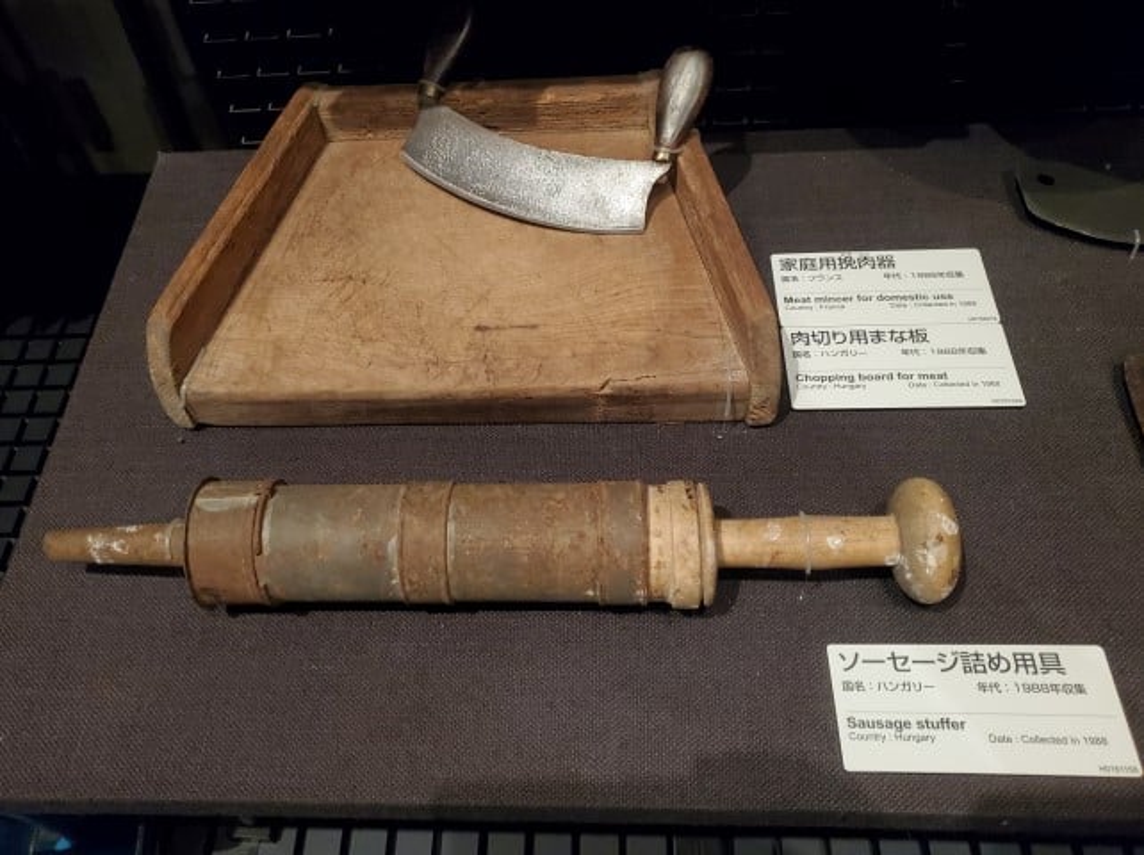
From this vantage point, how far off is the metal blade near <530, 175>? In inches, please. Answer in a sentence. The distance from the camera to the metal blade near <530, 175> is 33.1 in.
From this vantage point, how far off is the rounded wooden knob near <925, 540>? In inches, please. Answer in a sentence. The distance from the camera to the rounded wooden knob near <925, 540> is 27.4 in.
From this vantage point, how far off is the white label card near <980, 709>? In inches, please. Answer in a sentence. The distance from the camera to the white label card near <980, 709> is 27.1 in.
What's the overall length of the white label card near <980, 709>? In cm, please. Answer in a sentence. Judging from the image, the white label card near <980, 709> is about 14.7 cm long.
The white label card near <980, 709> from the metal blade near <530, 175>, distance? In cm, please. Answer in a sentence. The direct distance between the white label card near <980, 709> and the metal blade near <530, 175> works out to 40.4 cm.
